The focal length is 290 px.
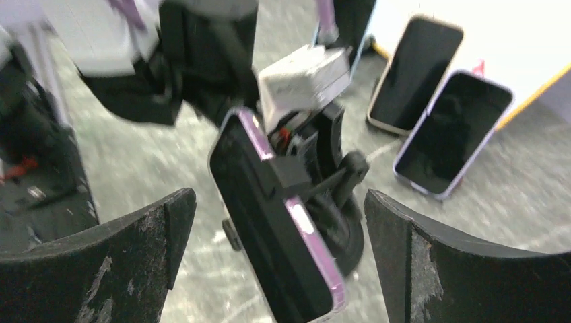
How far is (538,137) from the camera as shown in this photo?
1.546 ft

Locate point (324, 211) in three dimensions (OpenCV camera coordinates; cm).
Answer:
(3.0, 4.6, 26.4)

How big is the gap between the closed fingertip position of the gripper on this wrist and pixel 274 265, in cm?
6.3

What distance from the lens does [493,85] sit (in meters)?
0.32

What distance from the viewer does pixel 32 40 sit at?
51.3 cm

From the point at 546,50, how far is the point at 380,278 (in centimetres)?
45.0

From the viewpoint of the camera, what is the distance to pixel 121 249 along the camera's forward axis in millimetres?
85

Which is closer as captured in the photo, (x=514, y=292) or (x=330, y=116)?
(x=514, y=292)

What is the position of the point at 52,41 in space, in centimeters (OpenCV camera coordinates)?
(-42.7, -21.3, 51.9)

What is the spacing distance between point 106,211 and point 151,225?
30.1 cm

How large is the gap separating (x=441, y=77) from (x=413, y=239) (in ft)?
1.18

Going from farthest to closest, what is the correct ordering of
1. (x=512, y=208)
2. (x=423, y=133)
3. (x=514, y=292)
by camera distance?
(x=512, y=208) > (x=423, y=133) > (x=514, y=292)

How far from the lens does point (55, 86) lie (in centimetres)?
45.7

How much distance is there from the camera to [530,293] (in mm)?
50

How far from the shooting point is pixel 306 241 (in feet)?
0.54

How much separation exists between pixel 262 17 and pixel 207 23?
458 millimetres

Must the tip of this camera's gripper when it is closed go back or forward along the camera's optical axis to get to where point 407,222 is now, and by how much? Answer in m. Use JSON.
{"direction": "back", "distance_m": 0.053}

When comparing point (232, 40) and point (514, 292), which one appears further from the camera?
point (232, 40)

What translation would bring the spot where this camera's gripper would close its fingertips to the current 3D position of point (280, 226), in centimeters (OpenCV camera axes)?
(-0.1, 2.2, 3.0)

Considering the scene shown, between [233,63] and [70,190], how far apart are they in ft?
0.91

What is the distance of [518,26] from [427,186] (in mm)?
267

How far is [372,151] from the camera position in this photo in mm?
430

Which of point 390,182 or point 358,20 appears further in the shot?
point 358,20

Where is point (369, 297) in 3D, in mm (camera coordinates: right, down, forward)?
(85, 148, 315)

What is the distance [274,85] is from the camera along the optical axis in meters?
0.18

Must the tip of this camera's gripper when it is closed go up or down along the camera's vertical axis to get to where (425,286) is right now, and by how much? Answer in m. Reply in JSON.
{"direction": "down", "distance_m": 0.017}

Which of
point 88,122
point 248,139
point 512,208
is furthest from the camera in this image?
point 88,122
